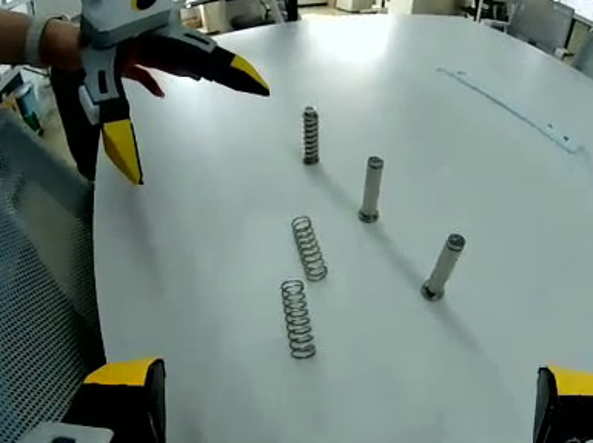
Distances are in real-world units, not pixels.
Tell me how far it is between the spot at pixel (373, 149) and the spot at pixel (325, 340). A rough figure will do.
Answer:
21 cm
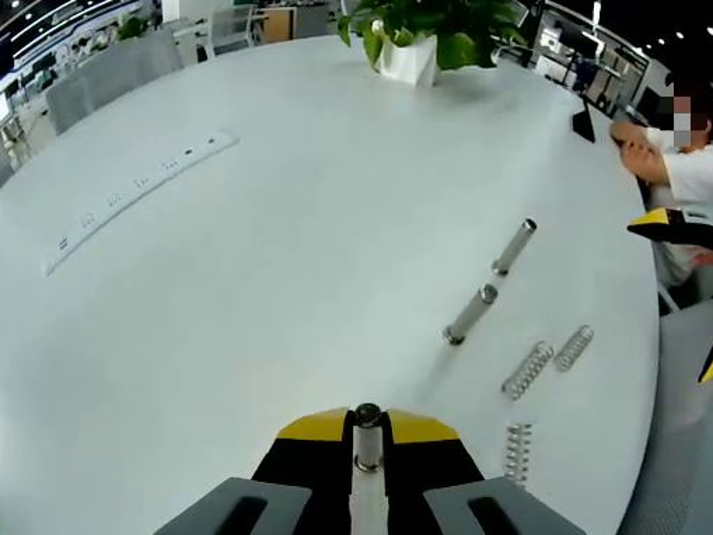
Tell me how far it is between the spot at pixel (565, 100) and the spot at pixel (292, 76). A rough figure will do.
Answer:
109 cm
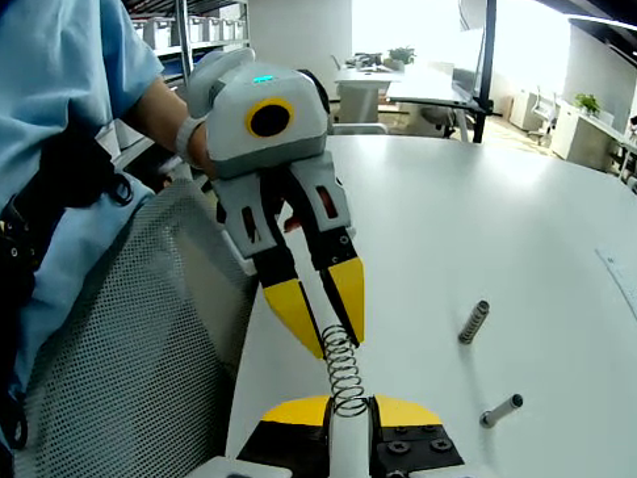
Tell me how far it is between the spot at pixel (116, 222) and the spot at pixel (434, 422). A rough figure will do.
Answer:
27 cm
